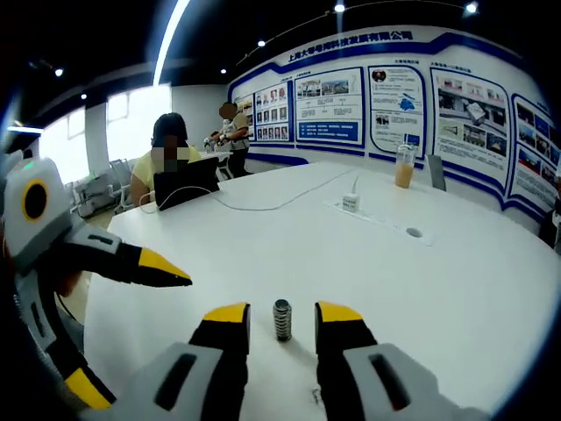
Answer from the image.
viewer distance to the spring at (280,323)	14.0 centimeters.
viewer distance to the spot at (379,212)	42.0 centimeters.
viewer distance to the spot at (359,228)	35.6 centimeters.
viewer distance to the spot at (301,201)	49.7 centimeters.
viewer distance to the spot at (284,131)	293.7 centimeters.
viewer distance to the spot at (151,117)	299.9 centimeters.
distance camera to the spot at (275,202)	49.6 centimeters.
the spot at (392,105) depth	148.9 centimeters.
